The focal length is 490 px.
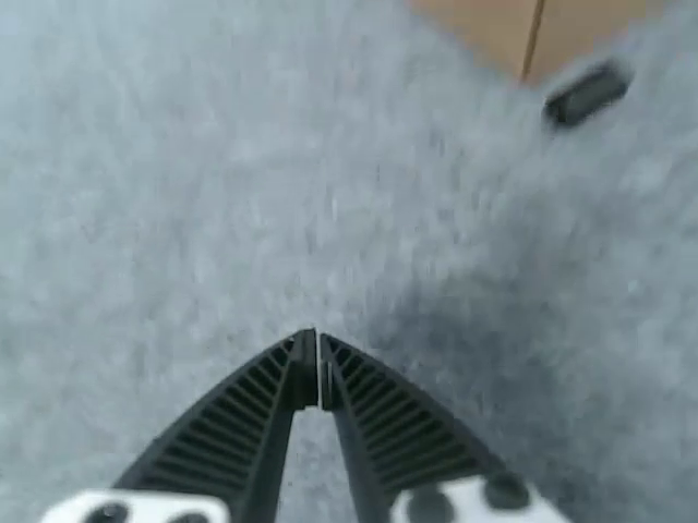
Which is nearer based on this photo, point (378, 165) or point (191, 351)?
point (191, 351)

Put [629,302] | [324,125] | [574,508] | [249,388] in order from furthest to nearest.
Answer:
[324,125], [629,302], [574,508], [249,388]

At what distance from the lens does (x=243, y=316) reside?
21.6 centimetres

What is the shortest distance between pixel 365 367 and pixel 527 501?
1.79 inches

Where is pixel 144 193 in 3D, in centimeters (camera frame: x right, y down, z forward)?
(-10.4, -3.5, 25.3)

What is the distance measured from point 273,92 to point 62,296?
0.150m

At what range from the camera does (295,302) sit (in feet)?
0.705

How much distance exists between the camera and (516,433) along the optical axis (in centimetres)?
18.0

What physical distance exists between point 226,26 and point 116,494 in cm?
29.2

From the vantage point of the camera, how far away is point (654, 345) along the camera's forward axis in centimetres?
18.5

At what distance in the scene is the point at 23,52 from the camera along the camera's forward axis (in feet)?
1.056

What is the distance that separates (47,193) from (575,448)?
27.7cm

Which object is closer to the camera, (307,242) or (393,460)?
(393,460)

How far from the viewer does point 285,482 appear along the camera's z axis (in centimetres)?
18.3

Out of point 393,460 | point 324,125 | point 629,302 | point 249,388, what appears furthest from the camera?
point 324,125

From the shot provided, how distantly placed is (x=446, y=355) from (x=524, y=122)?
0.122 metres

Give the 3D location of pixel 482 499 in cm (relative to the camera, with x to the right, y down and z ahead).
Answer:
(2.0, 3.6, 7.5)

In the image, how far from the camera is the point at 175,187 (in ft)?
0.827

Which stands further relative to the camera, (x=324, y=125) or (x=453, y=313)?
(x=324, y=125)

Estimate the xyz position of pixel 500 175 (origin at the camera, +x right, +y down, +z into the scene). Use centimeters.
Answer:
(7.0, -3.9, 22.7)

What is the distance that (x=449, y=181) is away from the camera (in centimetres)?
23.0

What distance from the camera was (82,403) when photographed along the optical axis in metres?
0.209

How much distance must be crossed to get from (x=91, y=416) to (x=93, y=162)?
137 millimetres
